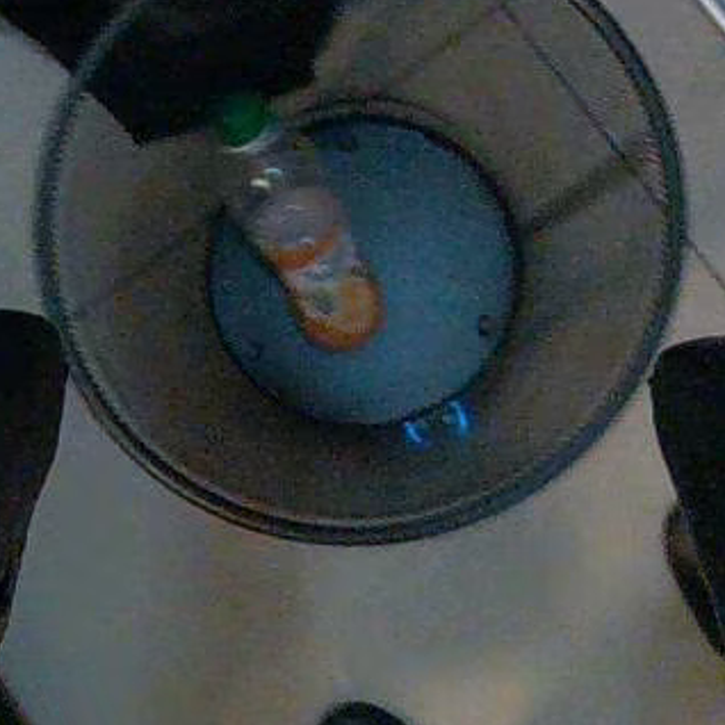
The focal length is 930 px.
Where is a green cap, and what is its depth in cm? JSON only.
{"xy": [245, 117], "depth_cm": 47.8}
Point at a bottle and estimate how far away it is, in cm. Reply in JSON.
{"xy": [286, 208], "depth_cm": 51.7}
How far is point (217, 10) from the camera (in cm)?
43.4
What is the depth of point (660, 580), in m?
0.579
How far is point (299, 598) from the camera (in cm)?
60.3
